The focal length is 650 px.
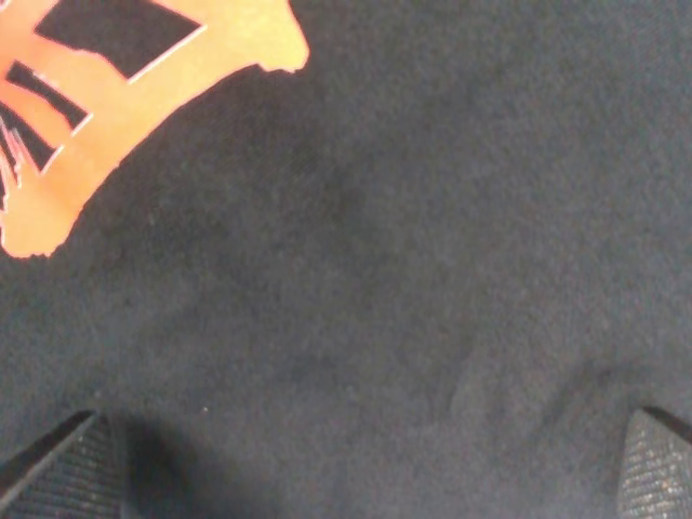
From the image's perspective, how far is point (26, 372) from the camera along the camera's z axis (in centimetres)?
12.1

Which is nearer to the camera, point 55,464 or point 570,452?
point 55,464

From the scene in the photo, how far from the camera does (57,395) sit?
12.3cm

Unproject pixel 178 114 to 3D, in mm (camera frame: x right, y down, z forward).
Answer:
(-25, -23, 99)

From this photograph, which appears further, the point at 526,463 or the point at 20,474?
the point at 526,463

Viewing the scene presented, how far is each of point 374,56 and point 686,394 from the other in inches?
3.04

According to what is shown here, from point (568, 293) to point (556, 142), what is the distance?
2.5cm

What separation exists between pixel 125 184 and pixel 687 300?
3.63 inches

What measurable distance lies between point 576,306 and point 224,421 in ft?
0.217

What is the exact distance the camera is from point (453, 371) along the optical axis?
0.114 meters

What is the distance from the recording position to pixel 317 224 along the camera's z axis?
0.347 feet

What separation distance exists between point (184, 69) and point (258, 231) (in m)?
0.027

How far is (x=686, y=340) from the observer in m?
0.108

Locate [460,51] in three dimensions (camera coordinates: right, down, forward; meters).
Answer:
(0.017, -0.031, 0.094)

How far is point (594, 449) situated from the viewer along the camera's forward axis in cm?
11.8

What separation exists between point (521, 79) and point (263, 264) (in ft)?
0.163

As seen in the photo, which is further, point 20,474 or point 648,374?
point 648,374

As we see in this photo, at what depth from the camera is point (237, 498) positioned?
129mm

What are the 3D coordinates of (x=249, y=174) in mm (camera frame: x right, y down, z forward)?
(-15, -14, 103)

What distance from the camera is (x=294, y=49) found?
95 mm

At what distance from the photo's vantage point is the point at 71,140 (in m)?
0.102
